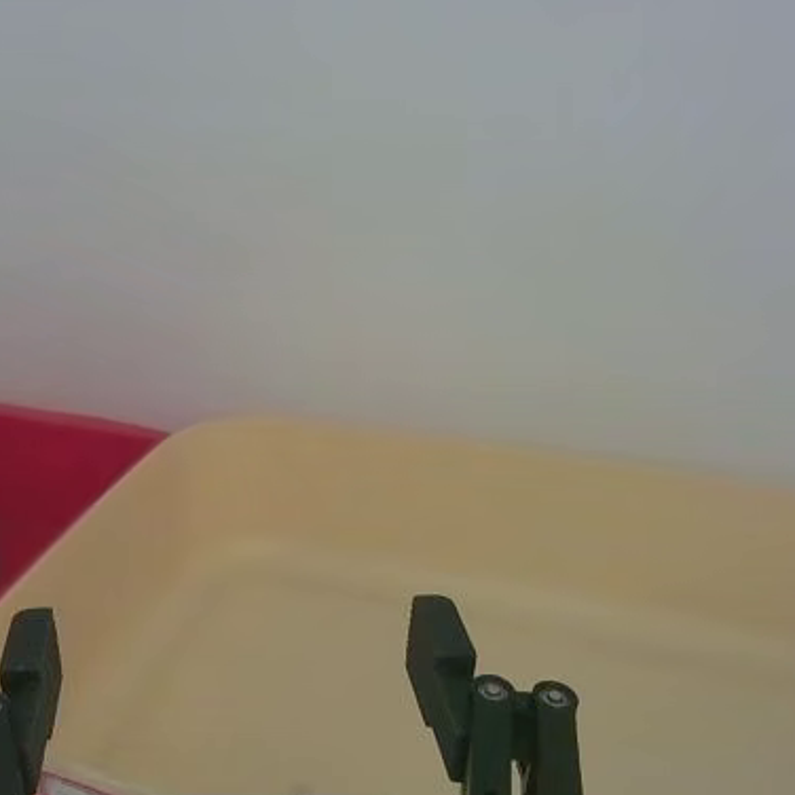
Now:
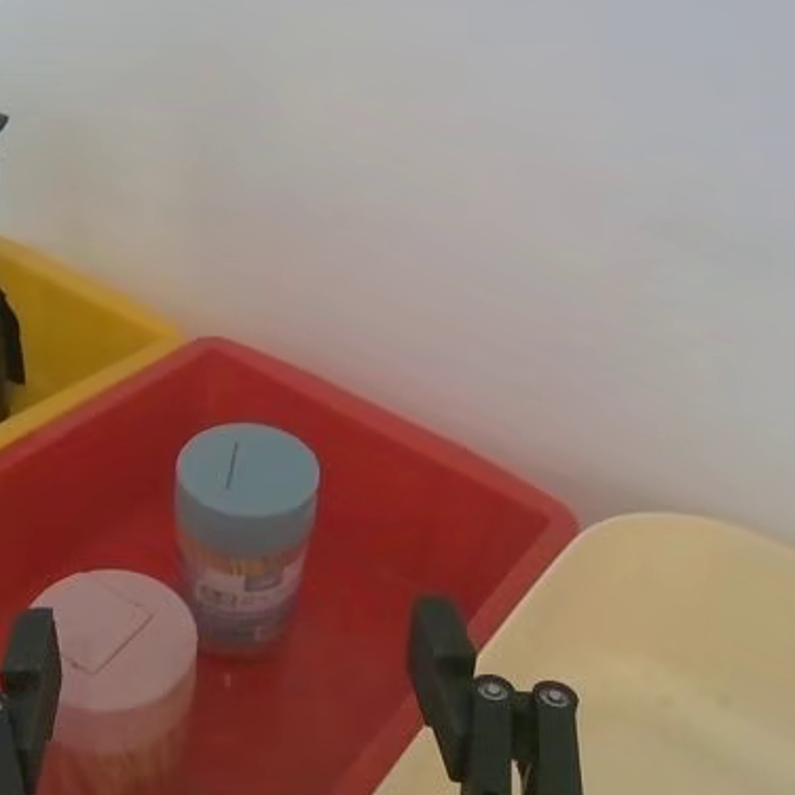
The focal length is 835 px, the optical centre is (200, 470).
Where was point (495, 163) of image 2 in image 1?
[63, 223]
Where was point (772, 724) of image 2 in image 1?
[341, 547]
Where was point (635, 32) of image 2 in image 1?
[114, 126]
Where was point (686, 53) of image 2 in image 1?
[144, 133]
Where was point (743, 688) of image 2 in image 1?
[317, 529]
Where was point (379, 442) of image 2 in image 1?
[33, 427]
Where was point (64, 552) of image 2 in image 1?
out of view
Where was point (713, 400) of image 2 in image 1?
[239, 344]
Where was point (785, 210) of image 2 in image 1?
[227, 212]
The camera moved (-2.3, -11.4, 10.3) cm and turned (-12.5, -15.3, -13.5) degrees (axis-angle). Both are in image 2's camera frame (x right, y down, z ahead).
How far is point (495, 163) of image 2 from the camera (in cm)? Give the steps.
In image 1: (63, 223)
Lens distortion: small
Without the rotation = (63, 223) rotated by (12.5, 15.3, 13.5) degrees = (375, 7)
Shift in y = 7 - 163 = -156 px
Pixels from centre = 7 - 470 = -463 px
Depth = (focal length × move down - pixels from centre × move ahead) / shift = (835 × (-11.4) - (-463) × 10.3) / (-156) = (-9519 - (-4768.9)) / (-156) = -4750.1 / (-156) = 30.4 cm
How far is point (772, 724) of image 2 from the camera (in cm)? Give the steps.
In image 1: (341, 547)
Lens distortion: too large to triangulate
Estimated depth ≈ 29.8 cm
